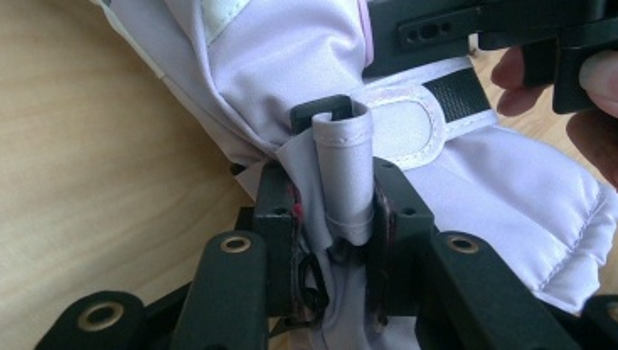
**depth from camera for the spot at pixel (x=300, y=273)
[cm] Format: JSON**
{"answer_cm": 9.0}

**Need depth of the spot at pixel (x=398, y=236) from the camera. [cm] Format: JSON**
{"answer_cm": 7.8}

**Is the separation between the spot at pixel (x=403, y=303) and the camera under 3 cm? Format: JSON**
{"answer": false}

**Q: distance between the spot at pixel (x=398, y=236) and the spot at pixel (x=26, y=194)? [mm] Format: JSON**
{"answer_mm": 123}

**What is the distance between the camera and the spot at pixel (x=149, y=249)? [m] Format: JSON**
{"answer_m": 0.129}

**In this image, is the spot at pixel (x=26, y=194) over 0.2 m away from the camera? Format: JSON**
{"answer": false}

